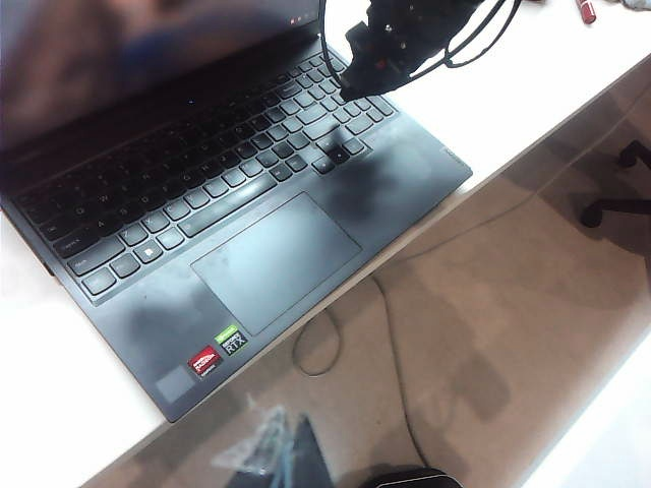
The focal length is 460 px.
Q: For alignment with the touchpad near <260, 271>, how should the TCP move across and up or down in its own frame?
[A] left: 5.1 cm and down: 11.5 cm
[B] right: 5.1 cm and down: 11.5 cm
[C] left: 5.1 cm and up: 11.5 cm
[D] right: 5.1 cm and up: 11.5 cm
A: [A] left: 5.1 cm and down: 11.5 cm
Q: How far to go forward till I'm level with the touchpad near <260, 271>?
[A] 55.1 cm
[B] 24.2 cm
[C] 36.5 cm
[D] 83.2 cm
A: [B] 24.2 cm
